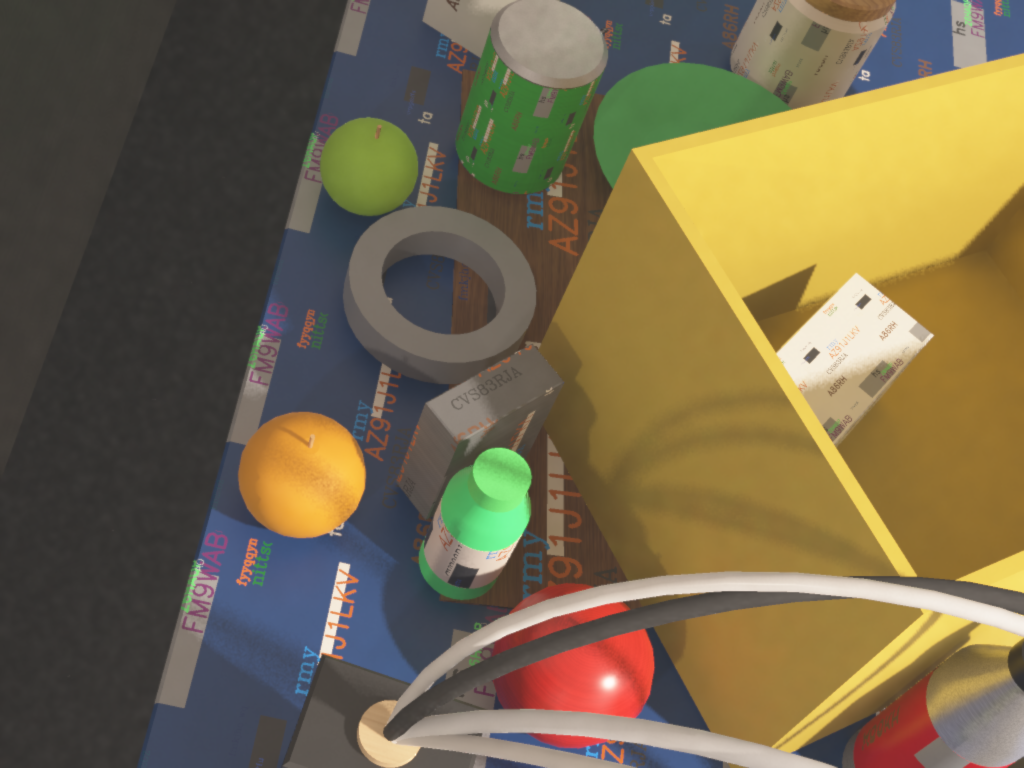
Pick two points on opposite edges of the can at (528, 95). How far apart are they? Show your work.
Actual size: about 7.2 cm
Endpoints: (474, 78), (584, 114)
Size in pixels = sqrt((584 - 474)^2 + (114 - 78)^2) = 116 px
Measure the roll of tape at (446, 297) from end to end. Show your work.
Actual size: about 11.2 cm
Endpoints: (349, 265), (528, 325)
Size in pixels = sqrt((528 - 349)^2 + (325 - 265)^2) = 189 px
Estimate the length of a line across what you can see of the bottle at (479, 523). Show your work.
Actual size: about 4.4 cm
Endpoints: (439, 504), (516, 542)
Size in pixels = sqrt((516 - 439)^2 + (542 - 504)^2) = 86 px
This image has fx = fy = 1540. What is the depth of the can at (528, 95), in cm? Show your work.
Depth = focal length * actual size / size in pixels = 1540 * 7.2 / 116 = 95.6 cm
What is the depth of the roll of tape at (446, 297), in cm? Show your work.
Depth = focal length * actual size / size in pixels = 1540 * 11.2 / 189 = 91.3 cm
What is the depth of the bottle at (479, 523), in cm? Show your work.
Depth = focal length * actual size / size in pixels = 1540 * 4.4 / 86 = 78.8 cm
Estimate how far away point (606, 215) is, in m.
0.78
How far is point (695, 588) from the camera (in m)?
0.53
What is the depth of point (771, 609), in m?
0.75
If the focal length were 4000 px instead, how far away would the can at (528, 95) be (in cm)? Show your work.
Depth = focal length * actual size / size in pixels = 4000 * 7.2 / 116 = 248.3 cm
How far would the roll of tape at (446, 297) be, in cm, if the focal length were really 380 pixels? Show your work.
Depth = focal length * actual size / size in pixels = 380 * 11.2 / 189 = 22.5 cm
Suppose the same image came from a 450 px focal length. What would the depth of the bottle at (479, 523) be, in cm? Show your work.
Depth = focal length * actual size / size in pixels = 450 * 4.4 / 86 = 23.0 cm
